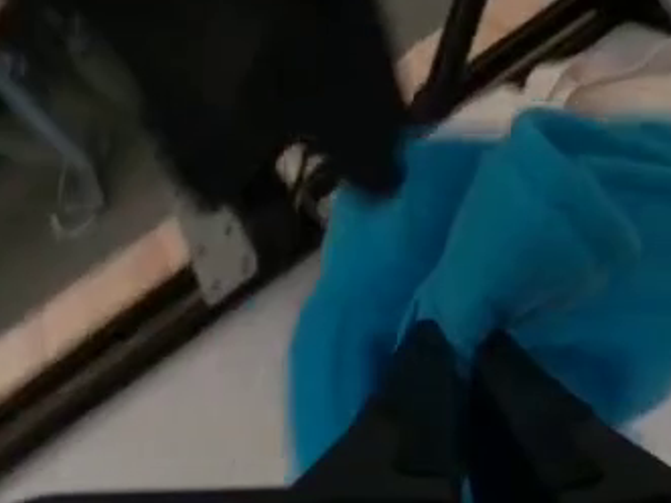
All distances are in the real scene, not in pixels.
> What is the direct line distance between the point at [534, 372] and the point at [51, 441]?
57.7 cm
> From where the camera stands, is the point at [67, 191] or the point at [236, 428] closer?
the point at [236, 428]
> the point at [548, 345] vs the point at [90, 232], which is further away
the point at [90, 232]
